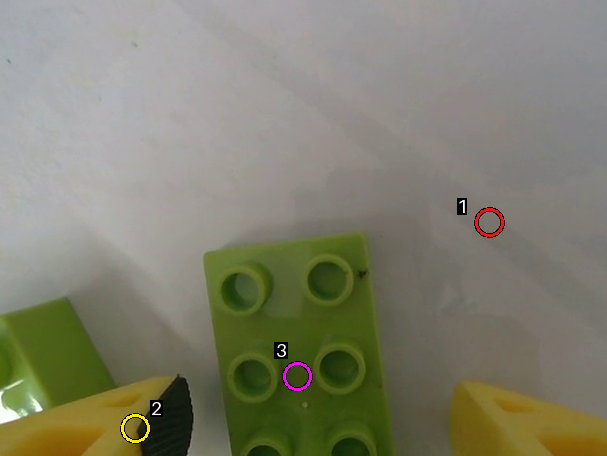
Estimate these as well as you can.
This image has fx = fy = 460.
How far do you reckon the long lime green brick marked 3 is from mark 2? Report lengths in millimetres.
30 millimetres.
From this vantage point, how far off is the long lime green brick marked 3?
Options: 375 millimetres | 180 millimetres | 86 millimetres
86 millimetres
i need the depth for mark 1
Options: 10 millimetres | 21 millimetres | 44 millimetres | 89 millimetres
89 millimetres
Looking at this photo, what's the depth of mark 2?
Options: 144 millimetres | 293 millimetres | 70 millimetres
70 millimetres
